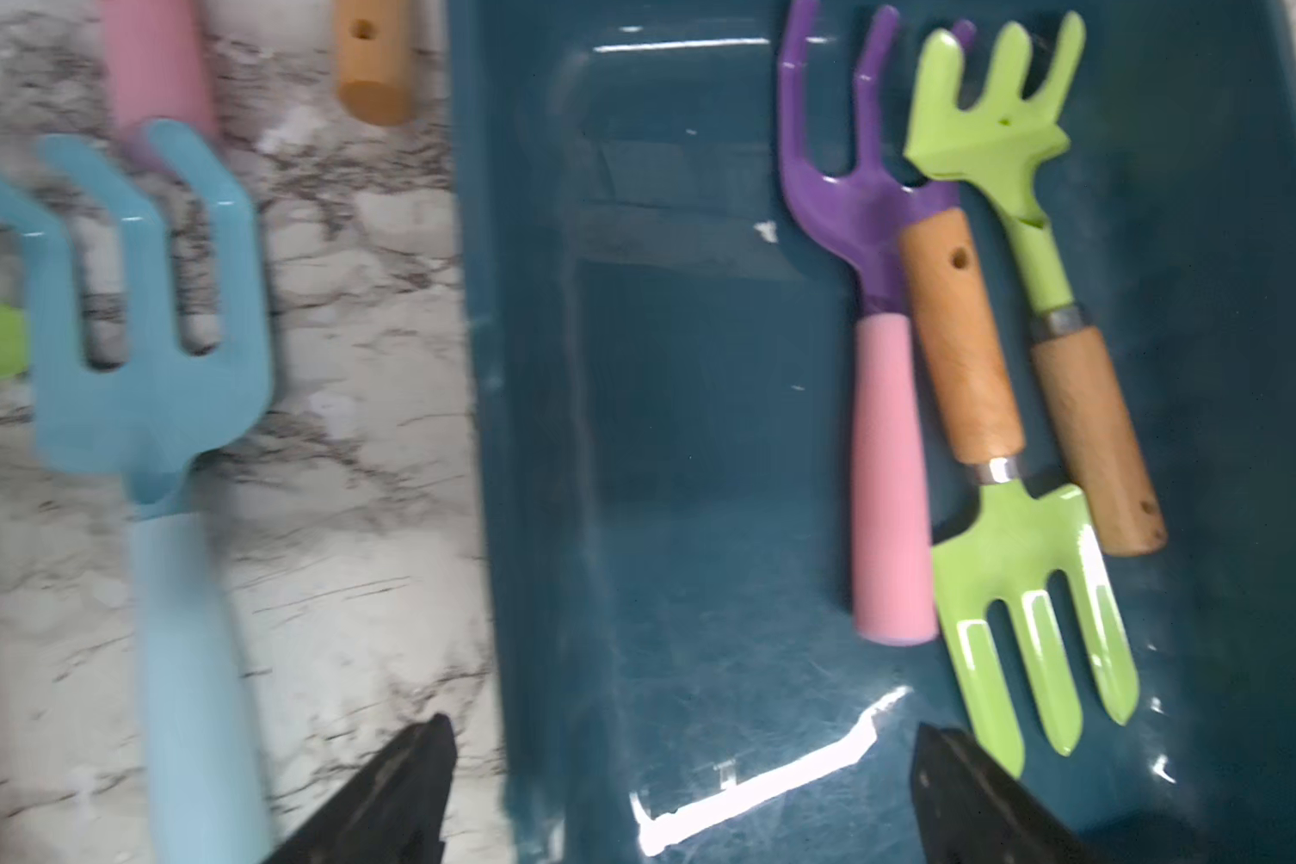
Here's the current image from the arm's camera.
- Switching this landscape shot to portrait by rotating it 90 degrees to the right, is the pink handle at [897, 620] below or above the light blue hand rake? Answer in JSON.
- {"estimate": "below"}
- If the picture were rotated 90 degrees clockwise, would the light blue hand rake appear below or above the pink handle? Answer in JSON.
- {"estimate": "above"}
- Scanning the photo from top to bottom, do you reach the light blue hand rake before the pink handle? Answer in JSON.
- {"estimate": "yes"}
